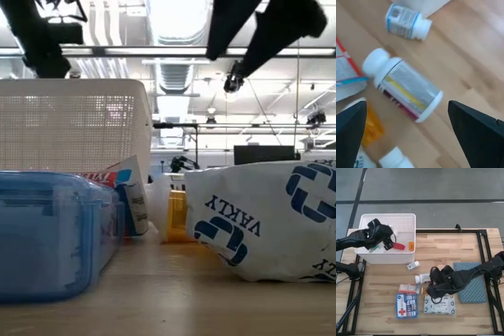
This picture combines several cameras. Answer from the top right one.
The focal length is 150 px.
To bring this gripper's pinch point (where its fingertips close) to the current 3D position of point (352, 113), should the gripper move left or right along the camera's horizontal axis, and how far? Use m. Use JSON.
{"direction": "left", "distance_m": 0.030}

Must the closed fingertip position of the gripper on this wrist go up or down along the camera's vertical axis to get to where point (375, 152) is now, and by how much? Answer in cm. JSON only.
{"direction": "down", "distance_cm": 9.8}

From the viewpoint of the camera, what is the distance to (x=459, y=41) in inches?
13.22

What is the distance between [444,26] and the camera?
339mm

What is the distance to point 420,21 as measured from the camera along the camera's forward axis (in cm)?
27.7

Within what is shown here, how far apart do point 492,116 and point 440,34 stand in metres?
0.190

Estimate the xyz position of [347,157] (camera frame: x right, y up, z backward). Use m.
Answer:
(-0.035, -0.036, -0.070)

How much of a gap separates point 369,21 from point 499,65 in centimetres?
28.6

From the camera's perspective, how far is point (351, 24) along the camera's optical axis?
301 millimetres

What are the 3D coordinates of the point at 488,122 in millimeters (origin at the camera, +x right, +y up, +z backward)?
(32, -18, -78)

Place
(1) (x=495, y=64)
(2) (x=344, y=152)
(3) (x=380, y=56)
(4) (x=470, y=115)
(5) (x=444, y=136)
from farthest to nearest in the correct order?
(1) (x=495, y=64)
(5) (x=444, y=136)
(3) (x=380, y=56)
(4) (x=470, y=115)
(2) (x=344, y=152)

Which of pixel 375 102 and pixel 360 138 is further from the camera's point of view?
pixel 375 102

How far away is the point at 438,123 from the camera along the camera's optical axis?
0.921 ft

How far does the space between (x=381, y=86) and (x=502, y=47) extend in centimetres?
27.4

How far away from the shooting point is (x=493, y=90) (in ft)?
1.046

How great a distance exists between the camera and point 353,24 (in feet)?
0.993

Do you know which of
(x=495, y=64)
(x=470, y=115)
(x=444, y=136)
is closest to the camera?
(x=470, y=115)

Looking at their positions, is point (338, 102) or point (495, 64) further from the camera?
point (495, 64)

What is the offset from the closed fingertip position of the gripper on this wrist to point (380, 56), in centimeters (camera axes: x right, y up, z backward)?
(-5.8, 6.2, -12.8)

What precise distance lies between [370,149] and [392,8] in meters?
0.252

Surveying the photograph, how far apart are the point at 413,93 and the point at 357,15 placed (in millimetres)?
224

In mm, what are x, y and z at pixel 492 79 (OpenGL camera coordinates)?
(141, 10, -325)

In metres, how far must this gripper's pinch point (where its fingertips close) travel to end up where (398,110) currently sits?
0.170

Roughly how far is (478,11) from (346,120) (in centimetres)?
38.5

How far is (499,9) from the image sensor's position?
0.376 m

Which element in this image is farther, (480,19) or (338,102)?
(480,19)

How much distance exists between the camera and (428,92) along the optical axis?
0.223 meters
